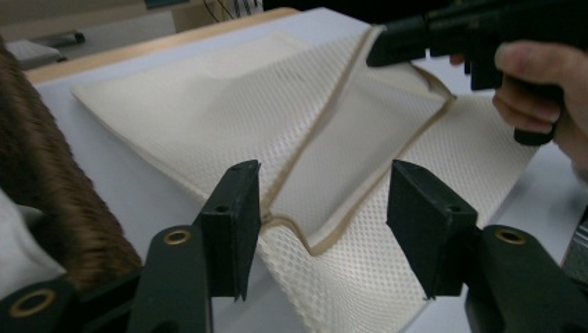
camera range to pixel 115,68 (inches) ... 15
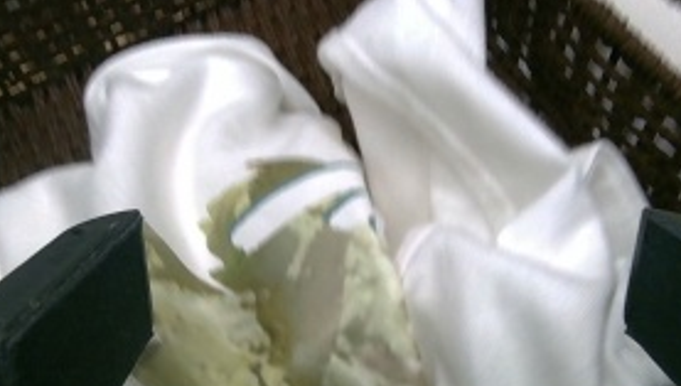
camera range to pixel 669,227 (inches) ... 3
